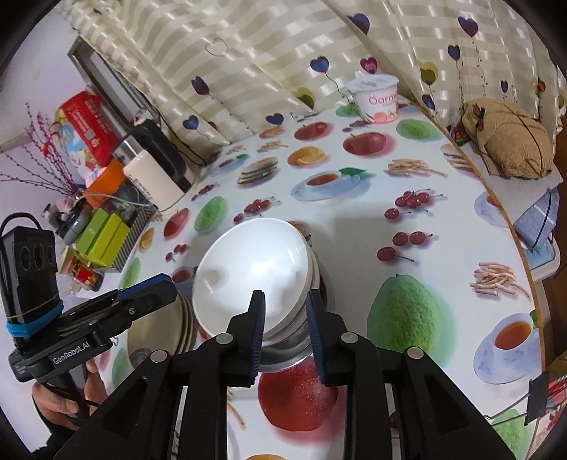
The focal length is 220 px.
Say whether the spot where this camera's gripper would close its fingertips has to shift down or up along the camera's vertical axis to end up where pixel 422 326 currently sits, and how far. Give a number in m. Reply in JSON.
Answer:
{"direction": "down", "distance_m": 0.044}

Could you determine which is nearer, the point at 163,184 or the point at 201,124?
the point at 163,184

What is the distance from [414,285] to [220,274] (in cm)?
19.1

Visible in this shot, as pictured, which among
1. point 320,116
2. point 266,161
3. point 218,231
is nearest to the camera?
point 218,231

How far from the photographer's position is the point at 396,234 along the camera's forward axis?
22.8cm

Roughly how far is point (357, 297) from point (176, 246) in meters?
0.361

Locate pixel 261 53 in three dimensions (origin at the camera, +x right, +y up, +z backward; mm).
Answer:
(-53, 454, -382)

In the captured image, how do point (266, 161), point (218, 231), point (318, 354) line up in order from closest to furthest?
1. point (318, 354)
2. point (218, 231)
3. point (266, 161)

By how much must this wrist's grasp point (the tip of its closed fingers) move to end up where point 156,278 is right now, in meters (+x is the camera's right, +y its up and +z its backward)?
(-0.112, 0.003, -0.037)

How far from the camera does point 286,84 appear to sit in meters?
0.451

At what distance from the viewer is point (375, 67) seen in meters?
0.380

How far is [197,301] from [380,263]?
0.616 ft

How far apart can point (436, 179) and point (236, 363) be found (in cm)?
31.4

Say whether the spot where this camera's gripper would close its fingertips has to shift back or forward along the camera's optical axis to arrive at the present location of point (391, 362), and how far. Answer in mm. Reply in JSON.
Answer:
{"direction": "back", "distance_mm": 65}

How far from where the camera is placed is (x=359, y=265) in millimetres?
228

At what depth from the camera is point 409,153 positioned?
0.290 metres

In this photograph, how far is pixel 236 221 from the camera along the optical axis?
0.368 meters

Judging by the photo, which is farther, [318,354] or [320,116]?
[320,116]

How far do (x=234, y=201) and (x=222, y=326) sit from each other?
0.289 metres

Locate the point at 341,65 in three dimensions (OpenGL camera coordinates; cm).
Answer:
(14.1, 42.6, -38.9)

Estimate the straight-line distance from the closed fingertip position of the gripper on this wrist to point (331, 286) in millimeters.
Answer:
109

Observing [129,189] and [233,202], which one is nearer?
[233,202]

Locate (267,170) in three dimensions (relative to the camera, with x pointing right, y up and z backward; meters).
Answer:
(-0.032, 0.143, -0.426)

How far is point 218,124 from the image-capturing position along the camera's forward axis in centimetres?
56.7

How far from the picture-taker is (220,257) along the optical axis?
0.203 metres

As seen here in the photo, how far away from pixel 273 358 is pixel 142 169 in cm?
49.0

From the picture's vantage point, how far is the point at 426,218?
219 millimetres
